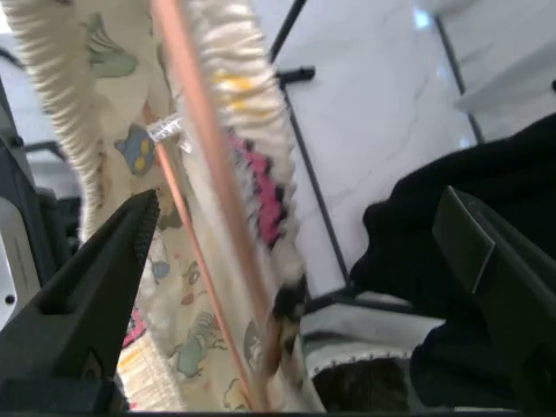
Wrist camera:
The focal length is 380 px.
The nearer to the camera, of the surface at (319, 93) and the surface at (412, 291), is the surface at (412, 291).
Measured from the camera, the surface at (505, 41) is 1.27 m away.
The range from the camera to the surface at (349, 161) is 1.28 m.
In this image, the depth of the surface at (415, 68) is roughly 1.41 m.
The surface at (505, 41) and the surface at (415, 68) sit about 0.29 m from each other.
Of the surface at (514, 158) and the surface at (476, 114), the one sitting further away is the surface at (476, 114).
The surface at (476, 114) and the surface at (319, 93) are 0.61 m apart.
